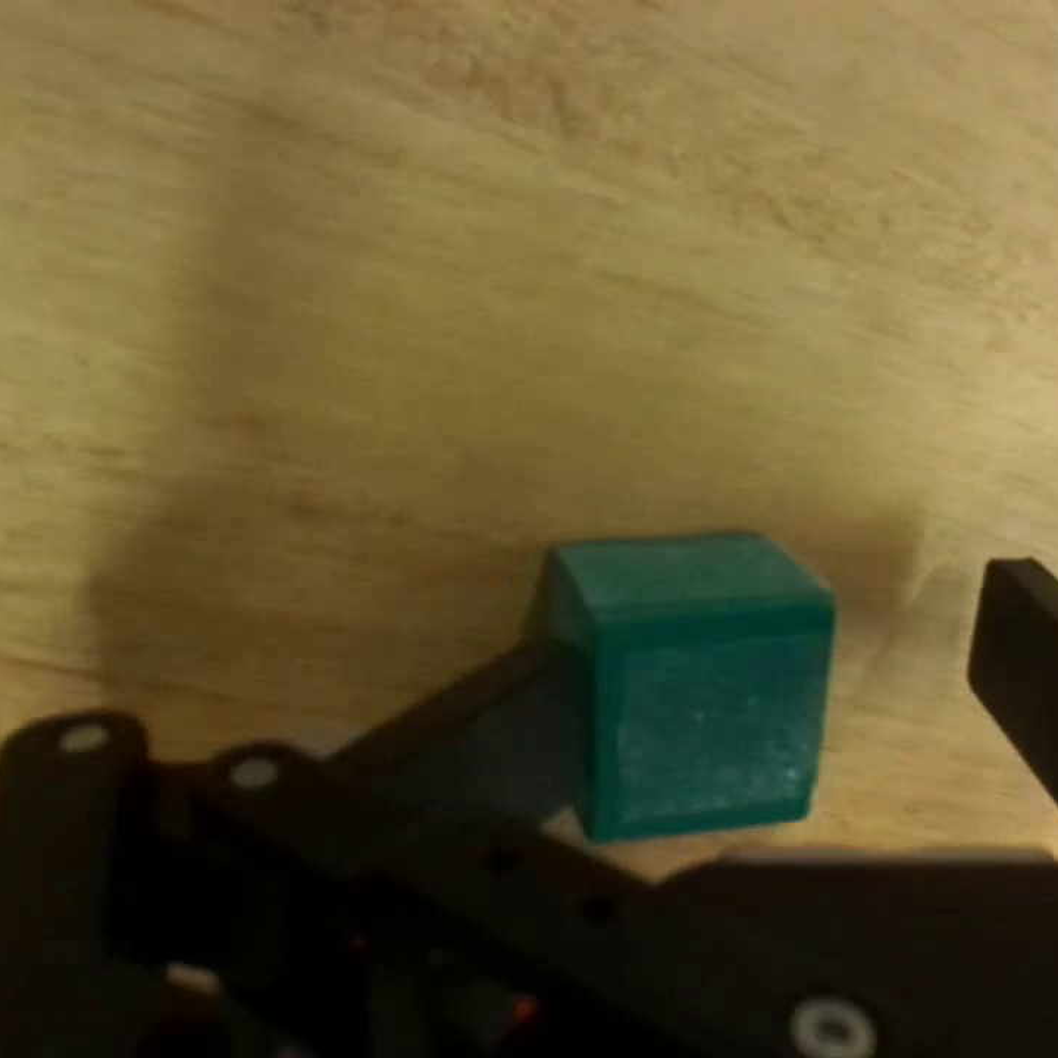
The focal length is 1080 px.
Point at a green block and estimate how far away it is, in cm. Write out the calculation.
Position in the image: (711, 704)
Edges: (680, 536), (709, 830)
Apparent size = sqrt((709 - 680)**2 + (830 - 536)**2) = 295 px
Real size ~ 4.0 cm
Depth = focal length * real size / apparent size = 1080 * 4.0 / 295 = 14.6 cm
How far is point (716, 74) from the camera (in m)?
0.134
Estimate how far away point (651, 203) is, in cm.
13.8
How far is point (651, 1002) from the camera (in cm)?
7.5
